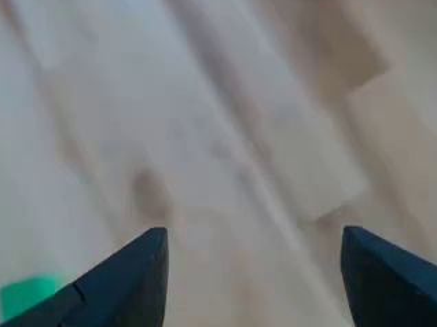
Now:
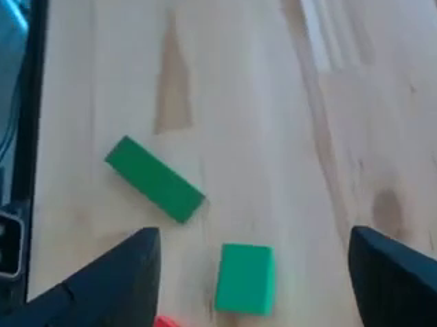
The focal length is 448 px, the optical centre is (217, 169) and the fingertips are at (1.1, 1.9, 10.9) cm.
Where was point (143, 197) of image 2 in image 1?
out of view
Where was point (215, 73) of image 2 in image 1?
out of view
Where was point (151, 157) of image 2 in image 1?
out of view
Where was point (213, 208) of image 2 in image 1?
out of view
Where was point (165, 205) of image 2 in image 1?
out of view
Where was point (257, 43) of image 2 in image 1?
out of view
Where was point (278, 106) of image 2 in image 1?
[19, 120]
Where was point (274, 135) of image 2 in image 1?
[23, 153]
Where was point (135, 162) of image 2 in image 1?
out of view
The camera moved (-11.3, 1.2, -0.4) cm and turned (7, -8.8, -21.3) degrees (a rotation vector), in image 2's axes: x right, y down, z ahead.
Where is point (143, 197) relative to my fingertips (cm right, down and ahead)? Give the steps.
Match in image 1: out of view, so can't triangulate
Depth by eye ≈ 31.6 cm
Right of the camera = (x - centre x) · depth / focal length = (143 - 217) · 31.6 / 448 = -5.2 cm
Down from the camera = (y - centre y) · depth / focal length = (197 - 169) · 31.6 / 448 = 2.0 cm
From the fingertips = (right, down, depth) - fingertips = (-5.2, 2.0, 31.6) - (1.1, 1.9, 10.9) = (-6.3, 0.1, 20.7) cm
Between the fingers? no
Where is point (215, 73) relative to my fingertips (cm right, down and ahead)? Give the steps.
Match in image 1: out of view, so can't triangulate
Depth by eye ≈ 33.8 cm
Right of the camera = (x - centre x) · depth / focal length = (215 - 217) · 33.8 / 448 = -0.2 cm
Down from the camera = (y - centre y) · depth / focal length = (73 - 169) · 33.8 / 448 = -7.2 cm
From the fingertips = (right, down, depth) - fingertips = (-0.2, -7.2, 33.8) - (1.1, 1.9, 10.9) = (-1.3, -9.1, 22.9) cm
Between the fingers? no
